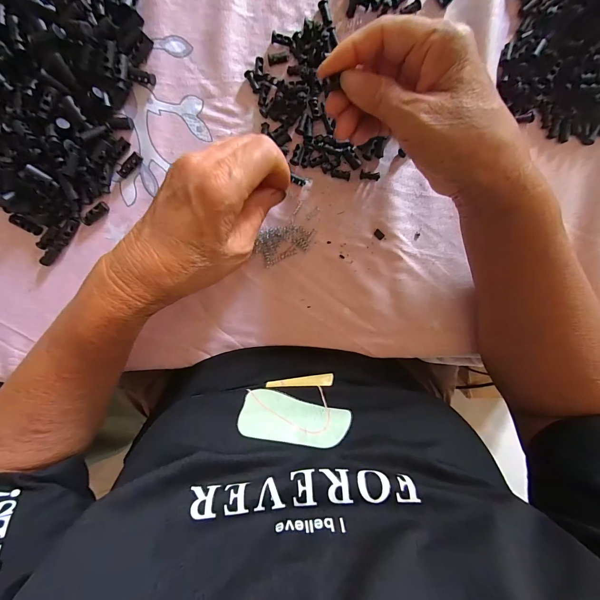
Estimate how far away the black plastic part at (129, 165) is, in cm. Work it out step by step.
Endpoints: (139, 155), (119, 176)
Actual span ~ 2.5 cm
Apparent span = sqrt((139 - 119)**2 + (176 - 155)**2) = 29 px
Focal length ~ 310 px
Distance from the camera = focal length * actual span / apparent span = 310 * 2.5 / 29 = 26.7 cm
